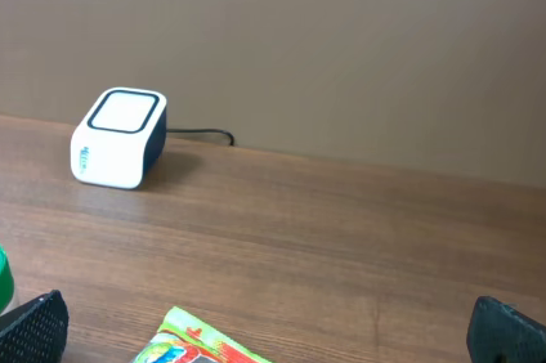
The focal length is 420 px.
On which side of the colourful candy bag at (x=192, y=362) do the gripper's jaws appear in the photo, left or right?
Answer: right
Does pushing the gripper 20 centimeters ahead make its fingertips undershoot the colourful candy bag at (x=192, y=362)?
Answer: No
